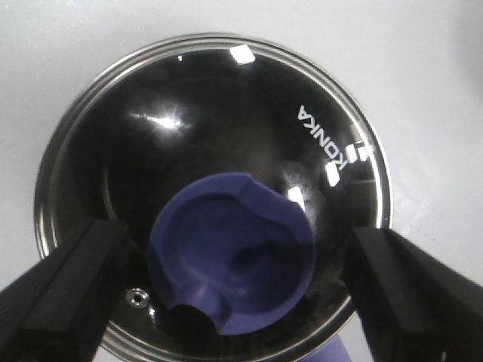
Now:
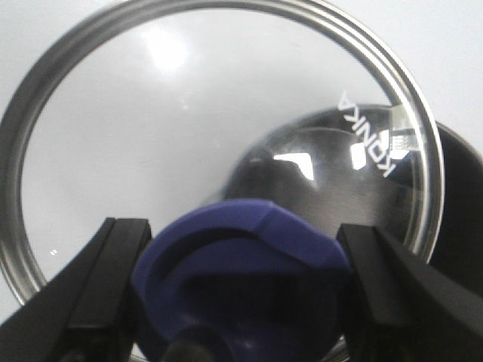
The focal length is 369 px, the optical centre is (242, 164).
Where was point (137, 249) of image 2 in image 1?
on the gripper
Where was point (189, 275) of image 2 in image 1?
moved
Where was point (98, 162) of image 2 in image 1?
out of view
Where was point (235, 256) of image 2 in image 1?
moved
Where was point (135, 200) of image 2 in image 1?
[0, 183]
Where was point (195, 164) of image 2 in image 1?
hidden
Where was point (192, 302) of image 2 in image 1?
moved
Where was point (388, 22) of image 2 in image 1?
out of view
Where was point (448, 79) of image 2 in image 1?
out of view
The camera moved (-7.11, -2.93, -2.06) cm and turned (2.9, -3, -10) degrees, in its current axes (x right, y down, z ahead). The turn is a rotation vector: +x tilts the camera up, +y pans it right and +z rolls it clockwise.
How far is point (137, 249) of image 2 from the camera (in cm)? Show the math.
Same point in image 1: it moves with the camera, so can't triangulate
Depth ≈ 9.5 cm
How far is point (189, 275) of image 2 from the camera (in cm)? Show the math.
Same point in image 1: it moved, so can't triangulate
Depth ≈ 8.9 cm
